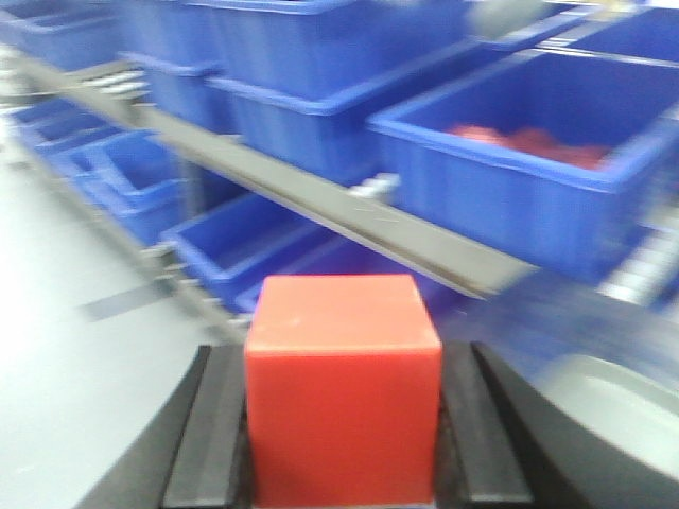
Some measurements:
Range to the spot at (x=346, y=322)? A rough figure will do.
10 centimetres.

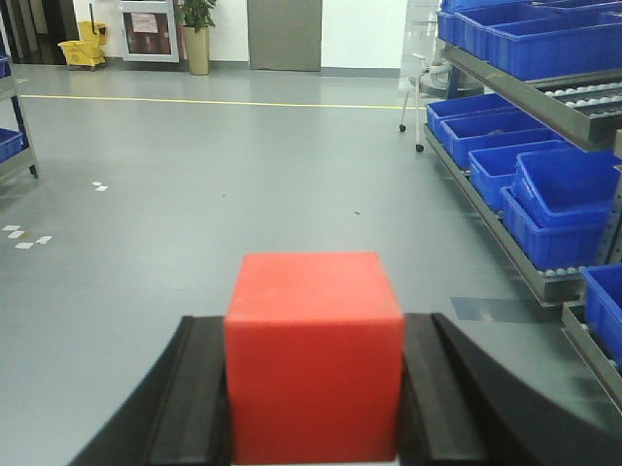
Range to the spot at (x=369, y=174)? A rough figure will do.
288 centimetres.

